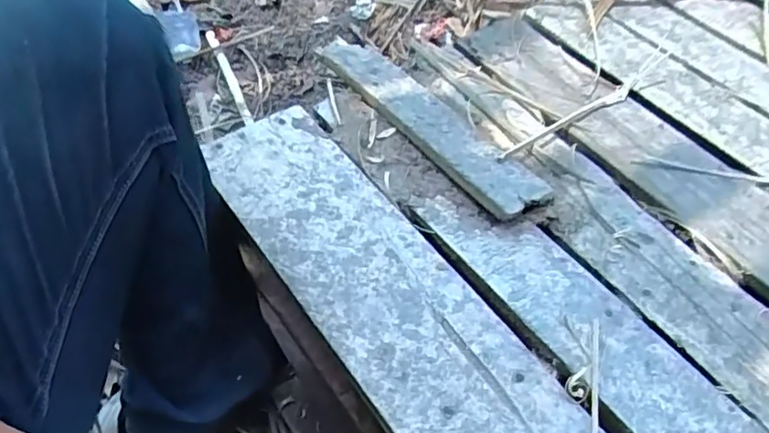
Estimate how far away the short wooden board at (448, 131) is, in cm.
55.6
